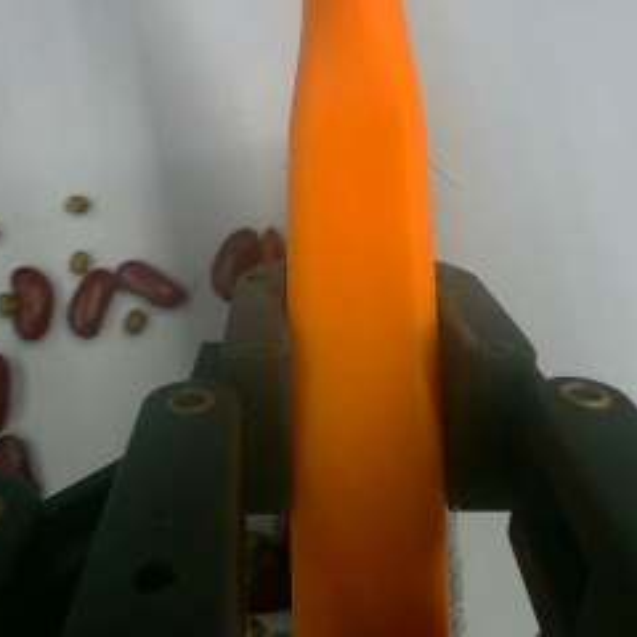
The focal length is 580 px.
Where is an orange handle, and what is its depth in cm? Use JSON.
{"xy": [367, 492], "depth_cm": 7.5}
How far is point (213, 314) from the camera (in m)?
0.135
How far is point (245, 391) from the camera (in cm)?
7.3
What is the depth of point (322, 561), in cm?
7.6
